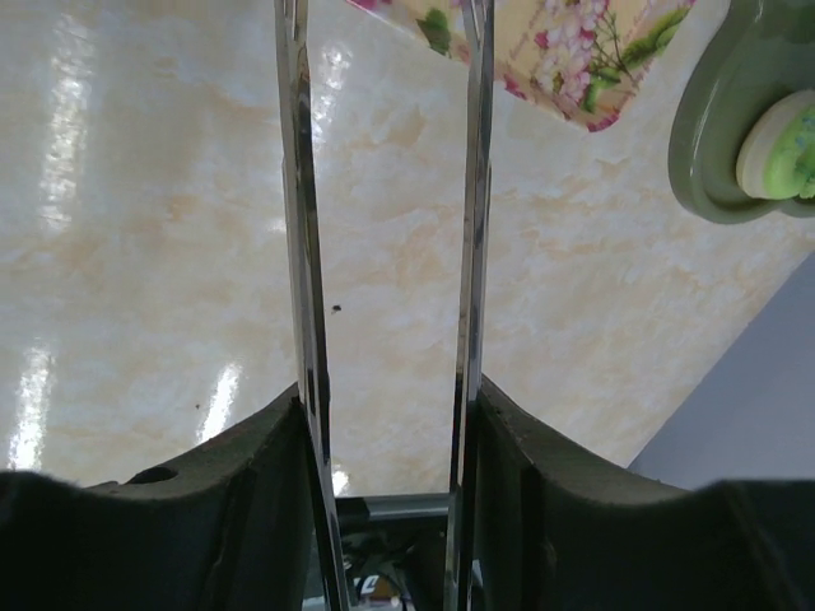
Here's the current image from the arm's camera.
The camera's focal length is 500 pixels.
(1) Camera view: the floral tray at (576, 57) left or right of the gripper?
Solution: Easy: right.
